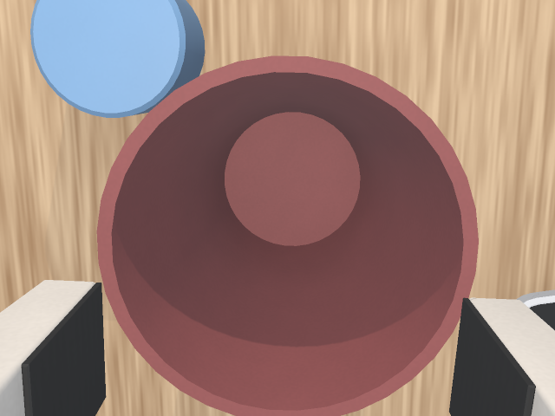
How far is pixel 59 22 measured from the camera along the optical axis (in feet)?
0.53

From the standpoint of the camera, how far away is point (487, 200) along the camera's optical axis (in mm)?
204

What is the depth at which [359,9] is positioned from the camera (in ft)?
0.63

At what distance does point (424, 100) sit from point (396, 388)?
0.11 meters

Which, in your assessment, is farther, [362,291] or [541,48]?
[541,48]

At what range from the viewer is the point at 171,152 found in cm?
13.4

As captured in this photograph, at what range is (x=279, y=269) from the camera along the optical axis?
7.37 inches

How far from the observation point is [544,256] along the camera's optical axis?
0.21m

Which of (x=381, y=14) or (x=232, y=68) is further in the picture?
(x=381, y=14)

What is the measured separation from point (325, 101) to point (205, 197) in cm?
5.4

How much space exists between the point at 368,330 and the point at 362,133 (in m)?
0.06

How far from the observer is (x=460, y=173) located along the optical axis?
4.35 inches

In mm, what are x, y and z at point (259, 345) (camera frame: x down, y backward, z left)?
(35, -145, 4)

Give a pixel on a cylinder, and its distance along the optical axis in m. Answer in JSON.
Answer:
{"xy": [116, 52], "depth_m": 0.162}

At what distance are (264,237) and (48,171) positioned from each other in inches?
3.23

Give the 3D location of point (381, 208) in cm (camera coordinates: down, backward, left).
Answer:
(0.0, -17.3, -3.2)

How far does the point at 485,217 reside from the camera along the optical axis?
0.20m

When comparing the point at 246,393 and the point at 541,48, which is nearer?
the point at 246,393

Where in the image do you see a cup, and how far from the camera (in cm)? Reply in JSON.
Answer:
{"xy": [287, 238], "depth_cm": 20.6}
